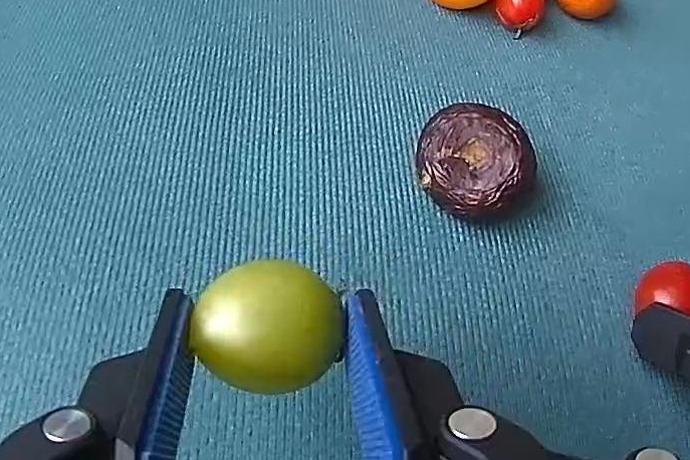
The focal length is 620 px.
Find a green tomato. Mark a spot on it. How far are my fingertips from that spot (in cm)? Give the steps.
Where the fingertips would meet: at (264, 317), depth ≈ 13.1 cm
Green tomato: at (268, 323), depth ≈ 10.9 cm
Ahead = object depth − fingertip depth = 10.9 − 13.1 = -2.2 cm
Right of the fingertips ≈ 0.1 cm
Down from the fingertips ≈ -0.5 cm
Total distance = √(ahead² + right² + down²) = √((-2.2)² + 0.1² + (-0.5)²) = 2.3 cm
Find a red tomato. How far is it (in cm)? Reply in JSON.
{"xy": [675, 283], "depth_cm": 16.0}
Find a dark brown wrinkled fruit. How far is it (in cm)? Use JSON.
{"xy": [474, 152], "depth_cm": 19.5}
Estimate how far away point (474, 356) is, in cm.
17.0
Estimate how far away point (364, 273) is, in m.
0.189
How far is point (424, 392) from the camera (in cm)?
8.6
